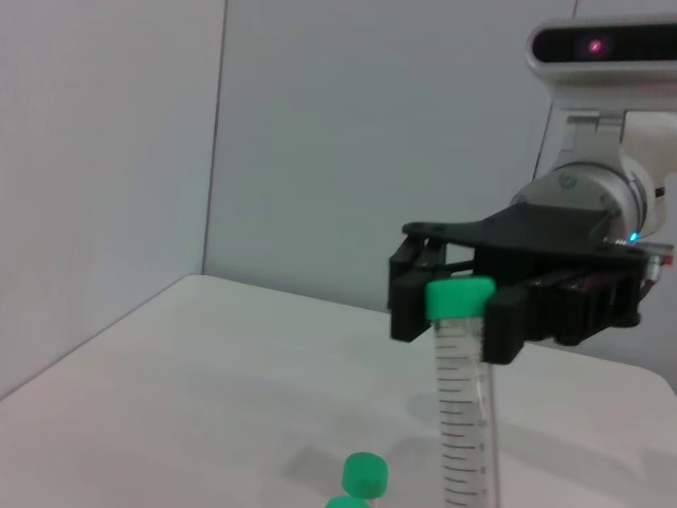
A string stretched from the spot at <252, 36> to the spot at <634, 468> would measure 59.8 centimetres.
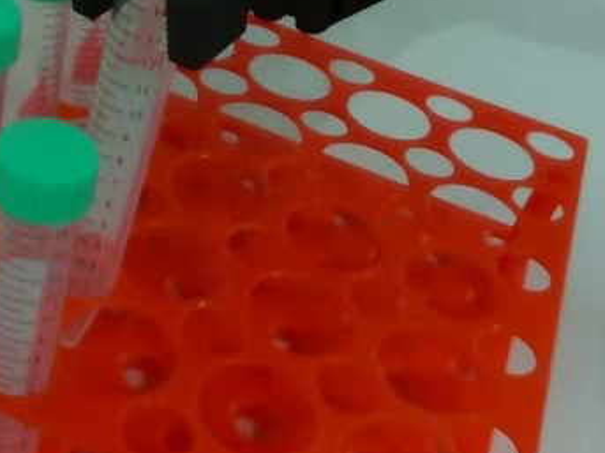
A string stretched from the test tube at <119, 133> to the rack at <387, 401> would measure 9.2 centimetres.
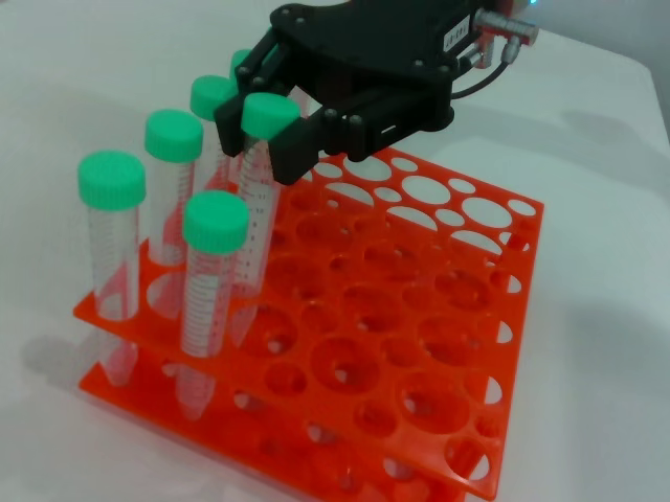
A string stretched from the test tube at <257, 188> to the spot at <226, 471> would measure 11.7 centimetres.
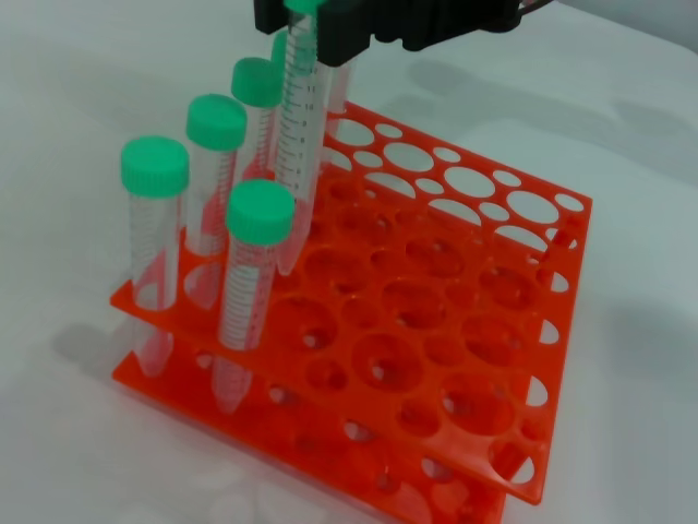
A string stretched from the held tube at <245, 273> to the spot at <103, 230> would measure 15.4 centimetres.
